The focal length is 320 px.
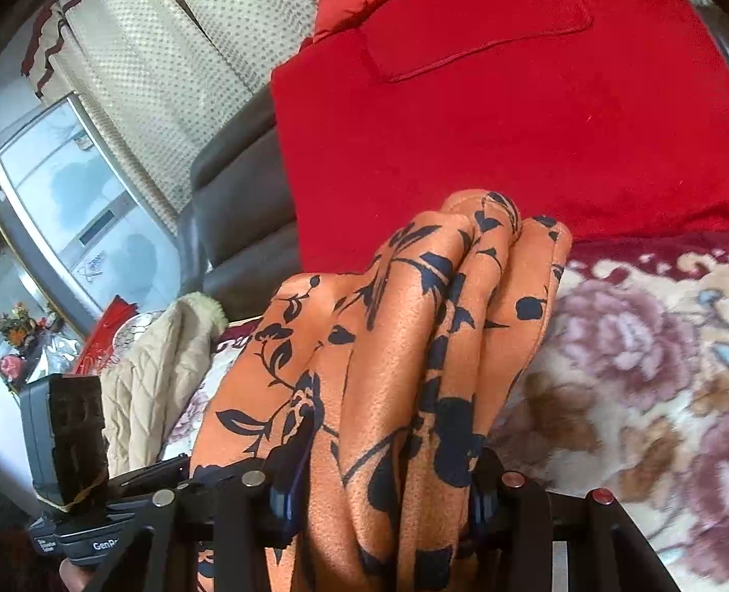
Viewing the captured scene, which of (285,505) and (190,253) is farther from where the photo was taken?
(190,253)

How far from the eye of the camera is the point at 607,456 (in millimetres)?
134

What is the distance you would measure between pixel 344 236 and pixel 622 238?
1.352 ft

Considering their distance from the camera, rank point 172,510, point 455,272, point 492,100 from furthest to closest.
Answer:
point 492,100
point 455,272
point 172,510

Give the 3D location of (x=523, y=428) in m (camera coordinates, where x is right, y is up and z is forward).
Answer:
(0.109, -0.089, 0.181)

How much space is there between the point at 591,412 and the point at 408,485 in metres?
0.170

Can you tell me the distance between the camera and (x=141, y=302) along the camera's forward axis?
3.232ft

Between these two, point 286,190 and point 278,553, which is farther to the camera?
point 286,190

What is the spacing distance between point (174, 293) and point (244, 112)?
2.590 feet

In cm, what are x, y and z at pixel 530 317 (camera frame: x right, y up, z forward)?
(5.6, -0.6, 9.5)

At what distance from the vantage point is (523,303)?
99 millimetres

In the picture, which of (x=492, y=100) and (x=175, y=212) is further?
(x=175, y=212)

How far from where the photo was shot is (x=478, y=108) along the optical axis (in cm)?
35.9

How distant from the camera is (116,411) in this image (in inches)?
16.24

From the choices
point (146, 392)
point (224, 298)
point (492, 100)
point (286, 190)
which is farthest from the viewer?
point (224, 298)

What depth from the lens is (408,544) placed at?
62mm

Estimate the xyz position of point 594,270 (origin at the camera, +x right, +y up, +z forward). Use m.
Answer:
(0.242, 0.034, 0.268)

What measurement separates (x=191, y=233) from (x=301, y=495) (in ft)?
3.534

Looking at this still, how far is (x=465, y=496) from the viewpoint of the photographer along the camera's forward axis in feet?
0.214

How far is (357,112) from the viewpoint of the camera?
462 mm

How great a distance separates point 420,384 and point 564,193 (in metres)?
0.367

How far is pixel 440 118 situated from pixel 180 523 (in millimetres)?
487

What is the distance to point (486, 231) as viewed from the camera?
0.109 meters
